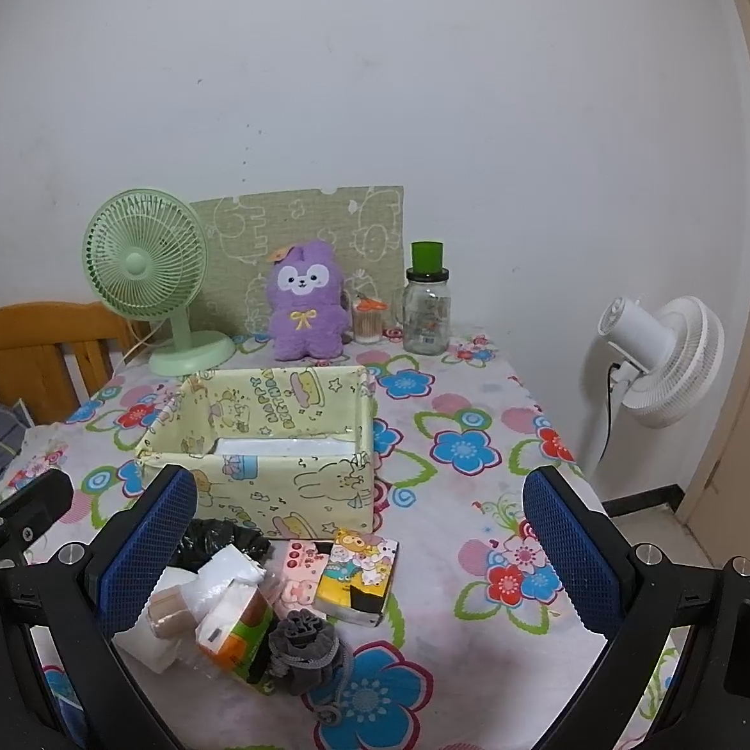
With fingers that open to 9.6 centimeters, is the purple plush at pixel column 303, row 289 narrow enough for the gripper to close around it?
no

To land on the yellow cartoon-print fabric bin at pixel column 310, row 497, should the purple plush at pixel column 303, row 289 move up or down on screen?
down

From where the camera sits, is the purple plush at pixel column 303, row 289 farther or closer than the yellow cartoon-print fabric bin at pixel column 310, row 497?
farther

